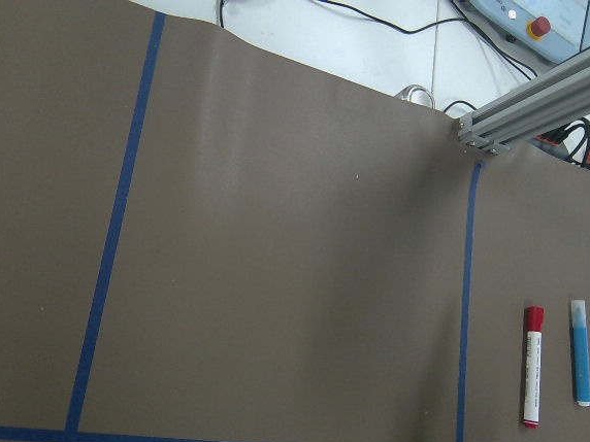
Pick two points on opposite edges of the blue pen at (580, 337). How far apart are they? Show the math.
Actual span ≈ 13.3 cm
Edge pixels: (578, 300), (584, 405)
Span in pixels = sqrt((584 - 578)^2 + (405 - 300)^2) = 105 px
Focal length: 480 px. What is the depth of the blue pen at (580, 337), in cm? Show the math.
Distance = focal length * actual span / span in pixels = 480 * 13.3 / 105 = 60.8 cm
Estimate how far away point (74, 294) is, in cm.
40.7
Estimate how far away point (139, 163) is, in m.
0.44
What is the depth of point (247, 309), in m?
0.46
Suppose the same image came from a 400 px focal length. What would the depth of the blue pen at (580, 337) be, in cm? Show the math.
Distance = focal length * actual span / span in pixels = 400 * 13.3 / 105 = 50.7 cm
